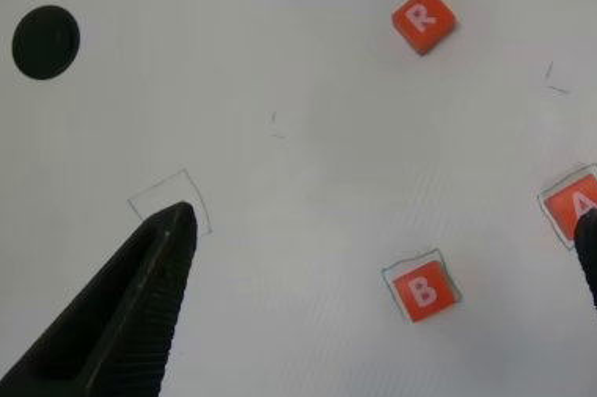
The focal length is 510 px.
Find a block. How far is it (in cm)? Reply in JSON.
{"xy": [423, 18], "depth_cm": 32.4}
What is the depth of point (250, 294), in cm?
34.7
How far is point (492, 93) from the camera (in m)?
0.330
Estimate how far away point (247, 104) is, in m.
0.357
